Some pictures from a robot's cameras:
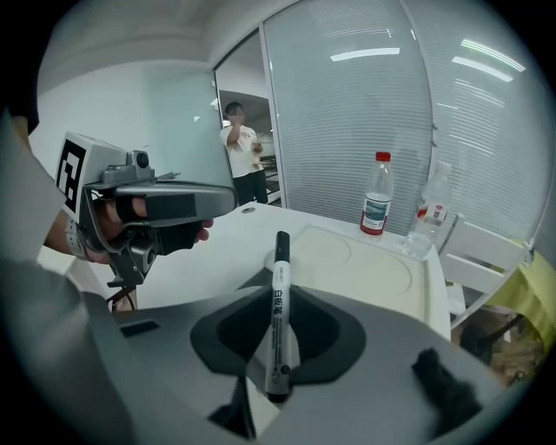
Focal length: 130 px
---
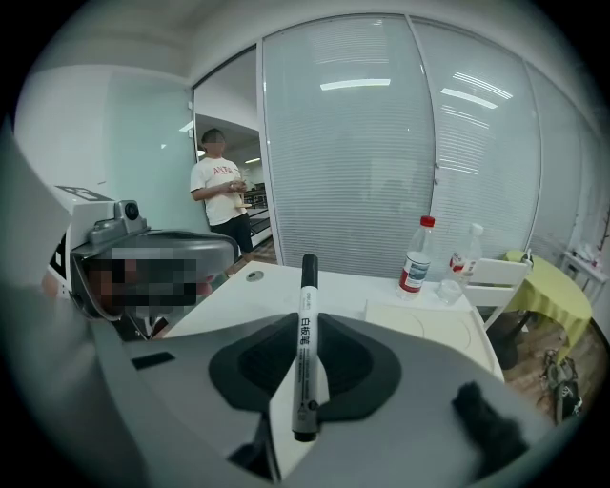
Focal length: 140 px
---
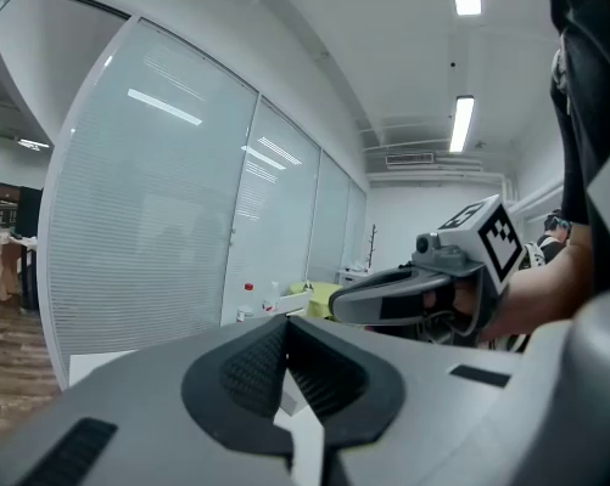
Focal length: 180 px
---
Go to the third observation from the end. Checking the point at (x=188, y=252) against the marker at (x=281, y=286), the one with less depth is the marker at (x=281, y=286).
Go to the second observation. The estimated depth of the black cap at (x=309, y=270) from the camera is 0.136 m.
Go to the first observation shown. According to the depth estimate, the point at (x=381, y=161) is 0.227 m from the camera.
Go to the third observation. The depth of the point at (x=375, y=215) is 3.910 m.
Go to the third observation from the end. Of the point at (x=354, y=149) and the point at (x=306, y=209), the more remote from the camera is the point at (x=306, y=209).
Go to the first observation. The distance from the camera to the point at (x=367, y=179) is 0.756 m.
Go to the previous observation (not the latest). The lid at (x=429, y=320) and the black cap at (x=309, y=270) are 0.268 m apart.
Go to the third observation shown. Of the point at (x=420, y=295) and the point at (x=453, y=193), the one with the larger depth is the point at (x=453, y=193).
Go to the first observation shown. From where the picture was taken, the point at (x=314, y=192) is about 1.054 m away.
